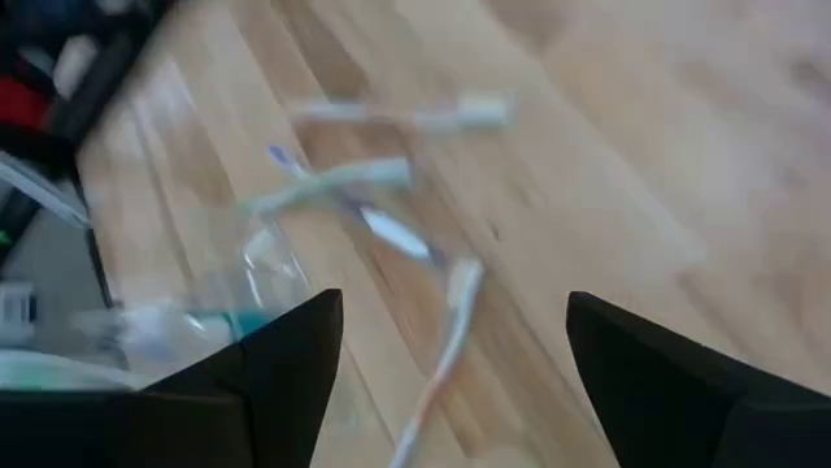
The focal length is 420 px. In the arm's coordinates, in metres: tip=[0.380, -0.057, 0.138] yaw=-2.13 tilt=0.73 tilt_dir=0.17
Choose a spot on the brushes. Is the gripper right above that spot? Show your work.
Brushes: pixel (453, 306)
Going straight down, the gripper lands at: (569, 306)
Error right in the picture ≈ -0.070 m
Error up in the picture ≈ 0.000 m
Picture right, in the arm's axes = (cos(yaw), sin(yaw)) = (cos(-2.13), sin(-2.13)) = (-0.531, -0.848)
Picture up, in the arm's axes = (-sin(yaw), cos(yaw)) = (0.848, -0.531)
Move = error right × picture right + error up × picture up = -0.070 × (-0.531, -0.848) + 0.000 × (0.848, -0.531) = (0.037, 0.059) m
Target = tip + move = (0.380, -0.057) + (0.037, 0.059) = (0.417, 0.002) m
Distance to move = √(0.037² + 0.059²) = 0.070 m
Lined up (within 0.02 m)? 0.070 ≥ 0.02, so no
